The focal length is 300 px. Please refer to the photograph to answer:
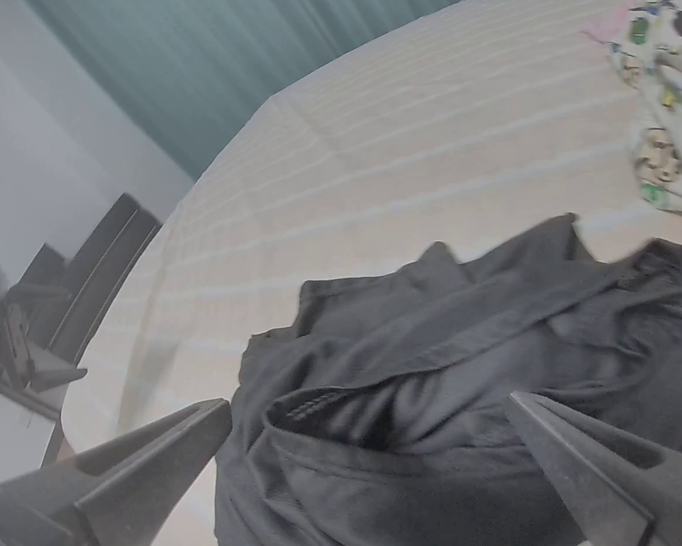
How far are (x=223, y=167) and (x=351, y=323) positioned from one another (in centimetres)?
79.0

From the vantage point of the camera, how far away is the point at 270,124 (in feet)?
2.806

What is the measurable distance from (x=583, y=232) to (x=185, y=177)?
2.643 meters

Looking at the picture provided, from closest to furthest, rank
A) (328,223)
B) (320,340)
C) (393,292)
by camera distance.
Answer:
(320,340) < (393,292) < (328,223)

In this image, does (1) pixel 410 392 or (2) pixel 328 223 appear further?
(2) pixel 328 223

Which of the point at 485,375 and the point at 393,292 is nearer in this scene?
the point at 485,375

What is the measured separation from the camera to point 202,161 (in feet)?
6.910

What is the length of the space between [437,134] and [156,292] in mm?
560

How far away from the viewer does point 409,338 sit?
15.1 centimetres

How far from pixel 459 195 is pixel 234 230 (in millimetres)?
369

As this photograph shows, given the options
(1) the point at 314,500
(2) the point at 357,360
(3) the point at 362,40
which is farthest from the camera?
(3) the point at 362,40

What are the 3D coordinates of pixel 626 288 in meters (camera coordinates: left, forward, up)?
(-0.121, 0.097, -0.009)

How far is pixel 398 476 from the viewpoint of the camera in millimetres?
115

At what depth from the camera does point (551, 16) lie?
36.7cm

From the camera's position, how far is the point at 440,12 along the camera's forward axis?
771 millimetres

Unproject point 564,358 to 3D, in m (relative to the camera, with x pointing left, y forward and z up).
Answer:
(-0.094, 0.107, -0.038)

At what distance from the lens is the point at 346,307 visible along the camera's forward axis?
0.229 m

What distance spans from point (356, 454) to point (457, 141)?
1.026ft

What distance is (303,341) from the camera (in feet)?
0.661

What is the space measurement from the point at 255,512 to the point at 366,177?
0.342 metres

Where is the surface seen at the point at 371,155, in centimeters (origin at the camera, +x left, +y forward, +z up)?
(-4.1, 38.5, 15.7)

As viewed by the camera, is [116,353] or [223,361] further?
[116,353]

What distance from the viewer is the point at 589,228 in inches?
6.64
